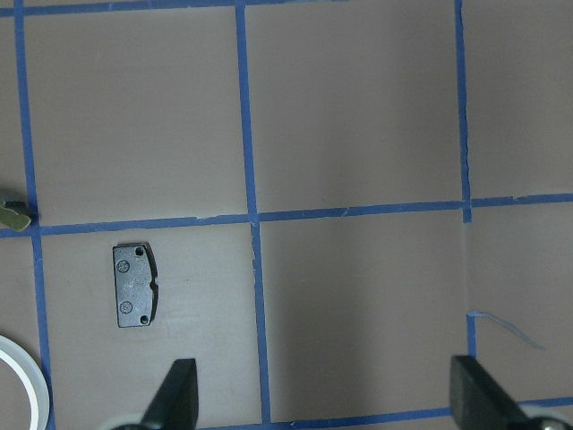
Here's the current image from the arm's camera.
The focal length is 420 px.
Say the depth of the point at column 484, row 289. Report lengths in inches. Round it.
19 inches.
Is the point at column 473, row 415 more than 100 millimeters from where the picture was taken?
Yes.
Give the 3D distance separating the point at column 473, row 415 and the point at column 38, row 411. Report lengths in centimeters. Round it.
47 centimeters.
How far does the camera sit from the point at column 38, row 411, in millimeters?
440 millimeters.
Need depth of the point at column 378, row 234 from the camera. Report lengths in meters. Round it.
0.47 meters.
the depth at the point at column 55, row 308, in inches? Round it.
18 inches.
